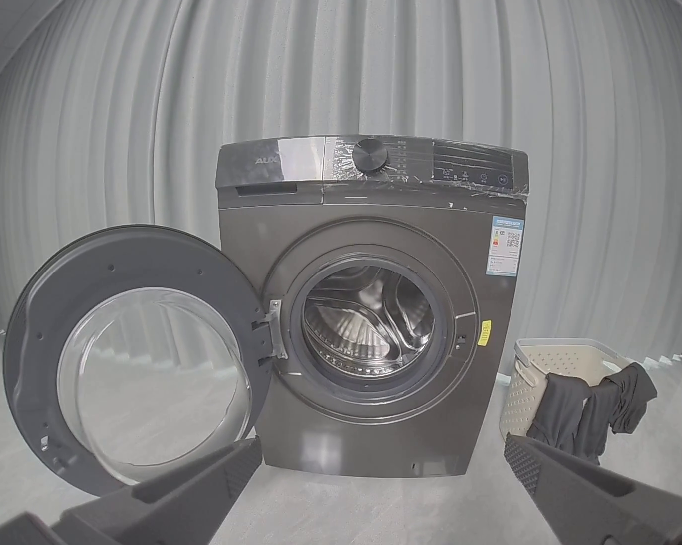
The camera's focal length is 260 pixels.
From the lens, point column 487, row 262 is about 44.1 cm away.
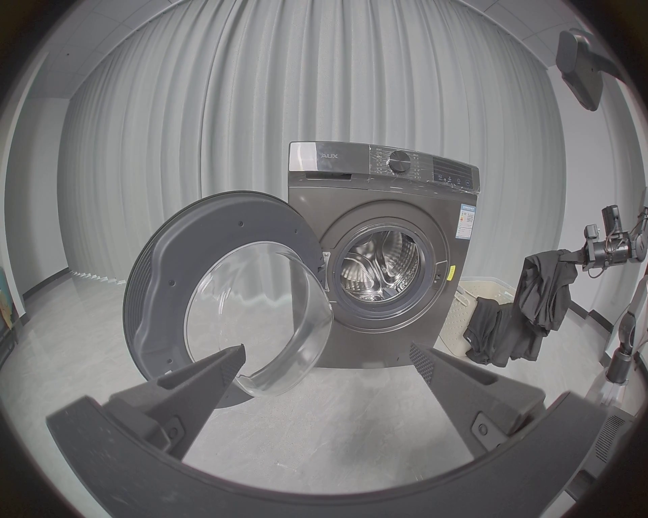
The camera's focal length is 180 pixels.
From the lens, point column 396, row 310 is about 58.0 cm away.
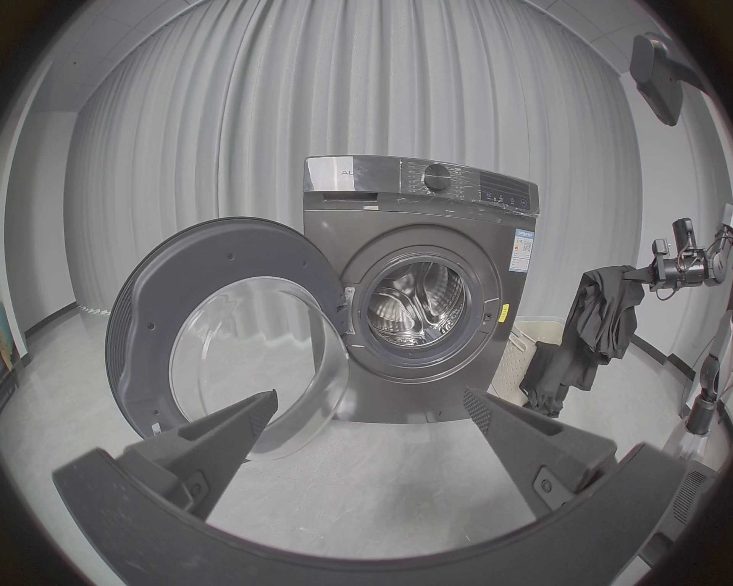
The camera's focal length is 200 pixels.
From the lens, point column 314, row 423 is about 33.0 cm away.
